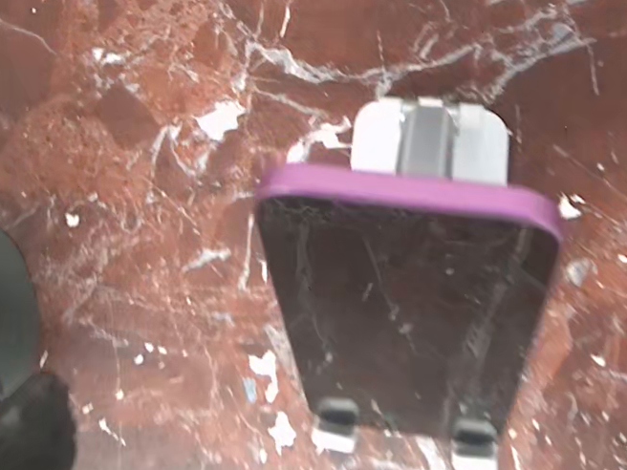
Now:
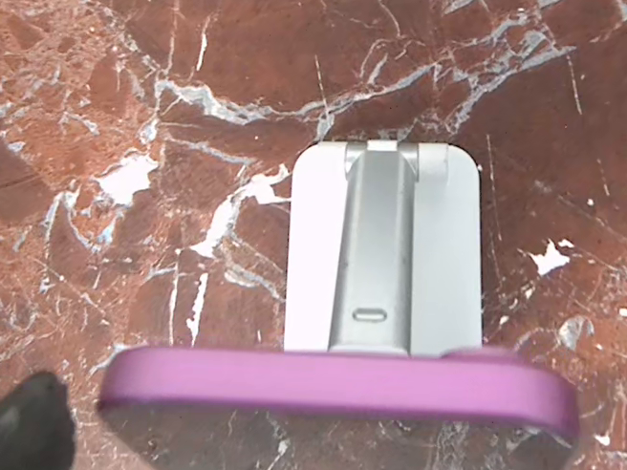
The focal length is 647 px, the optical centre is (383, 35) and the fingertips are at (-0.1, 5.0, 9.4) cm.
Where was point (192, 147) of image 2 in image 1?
[273, 98]
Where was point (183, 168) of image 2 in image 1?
[266, 114]
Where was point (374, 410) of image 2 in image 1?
[433, 210]
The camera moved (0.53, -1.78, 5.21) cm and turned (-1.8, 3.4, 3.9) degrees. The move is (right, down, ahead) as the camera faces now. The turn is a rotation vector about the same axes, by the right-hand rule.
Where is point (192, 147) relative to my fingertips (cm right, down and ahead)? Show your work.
Same point in image 1: (273, 98)
Lens distortion: small
With the camera's turn undone = (273, 98) rotated by (1.8, -3.4, -3.9) degrees = (237, 87)
Parallax in y = 87 - 147 = -60 px
Pixels from centre = 87 - 35 = 52 px
Depth = (focal length × move down - pixels from centre × move ahead) / parallax = (647 × (-1.78) - 52 × 5.21) / (-60) = (-1151.66 - 270.92) / (-60) = -1422.58 / (-60) = 23.7 cm
Right of the camera ≈ -7.0 cm
Down from the camera ≈ 3.8 cm
Offset = (right, down, depth) - fingertips = (-7.0, 3.8, 23.7) - (-0.1, 5.0, 9.4) = (-6.9, -1.2, 14.3) cm
Between the fingers? no
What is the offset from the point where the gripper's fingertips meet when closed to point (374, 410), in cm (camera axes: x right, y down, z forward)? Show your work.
Same point in image 1: (433, 210)
Lens distortion: small
With the camera's turn undone = (433, 210) rotated by (1.8, -3.4, -3.9) degrees = (405, 185)
Parallax in y = 185 - 410 = -225 px
Pixels from centre = 185 - 35 = 150 px
Depth = (focal length × move down - pixels from centre × move ahead) / parallax = (647 × (-1.78) - 150 × 5.21) / (-225) = (-1151.66 - 781.5) / (-225) = -1933.16 / (-225) = 8.6 cm
Right of the camera ≈ -0.1 cm
Down from the camera ≈ 4.7 cm
Offset = (right, down, depth) - fingertips = (-0.1, 4.7, 8.6) - (-0.1, 5.0, 9.4) = (0.0, -0.3, -0.8) cm
Between the fingers? yes
